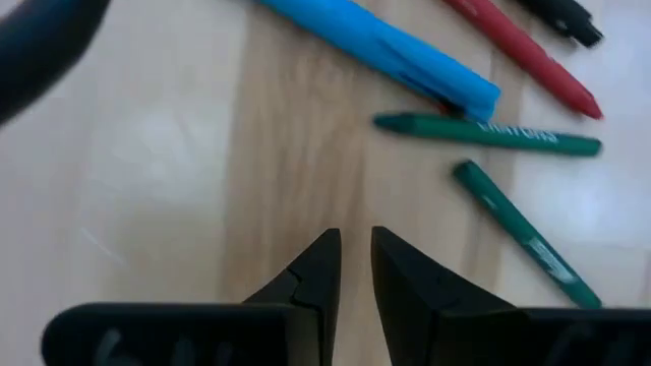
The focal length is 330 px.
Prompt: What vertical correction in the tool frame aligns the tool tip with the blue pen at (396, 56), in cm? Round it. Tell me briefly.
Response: A correction of 6 cm up.

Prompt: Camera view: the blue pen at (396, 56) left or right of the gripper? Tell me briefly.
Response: The answer is right.

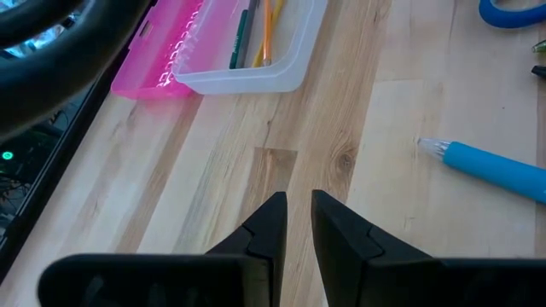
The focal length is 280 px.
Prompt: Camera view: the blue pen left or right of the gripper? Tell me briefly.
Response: The answer is right.

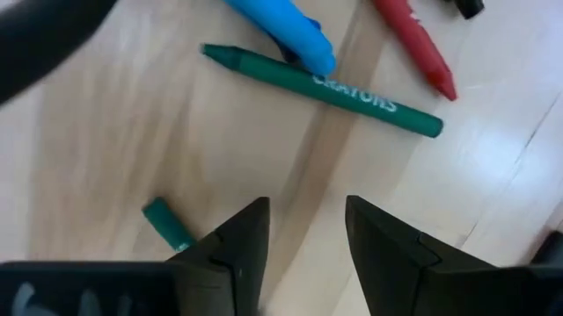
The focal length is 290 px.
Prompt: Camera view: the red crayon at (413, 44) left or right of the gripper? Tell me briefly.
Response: The answer is right.

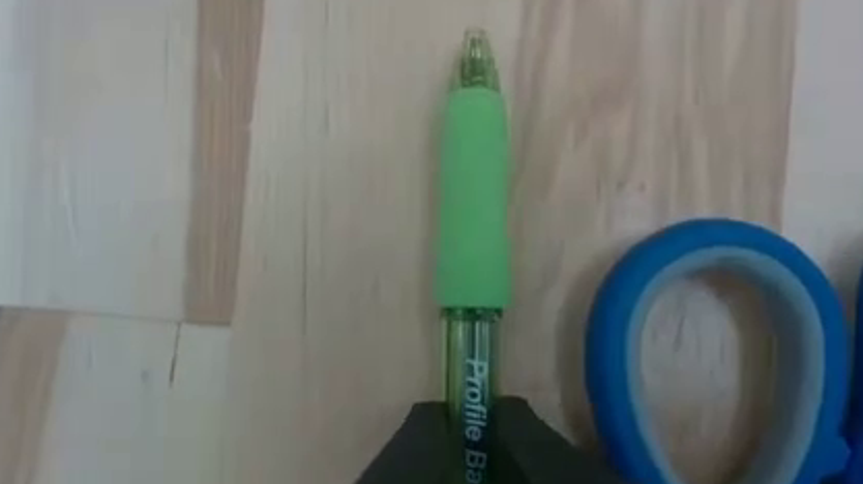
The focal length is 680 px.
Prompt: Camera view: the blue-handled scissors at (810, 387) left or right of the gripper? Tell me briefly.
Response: The answer is right.

